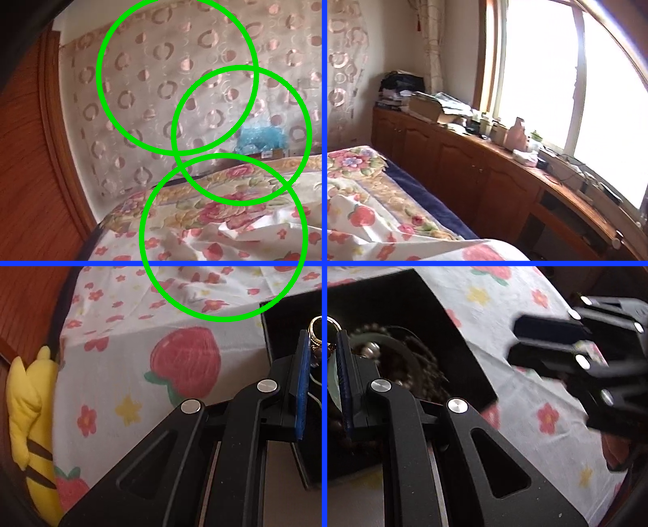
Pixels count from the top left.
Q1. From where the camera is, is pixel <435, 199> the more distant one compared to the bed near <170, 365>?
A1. Yes

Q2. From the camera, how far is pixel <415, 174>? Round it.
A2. 163cm

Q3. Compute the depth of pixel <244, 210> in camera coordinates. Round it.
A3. 89cm

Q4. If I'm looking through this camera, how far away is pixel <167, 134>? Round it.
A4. 131cm

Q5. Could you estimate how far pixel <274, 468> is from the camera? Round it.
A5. 14cm

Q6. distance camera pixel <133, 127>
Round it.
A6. 114cm

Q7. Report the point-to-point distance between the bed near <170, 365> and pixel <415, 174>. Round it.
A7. 185cm

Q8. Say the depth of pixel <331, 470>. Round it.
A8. 14cm

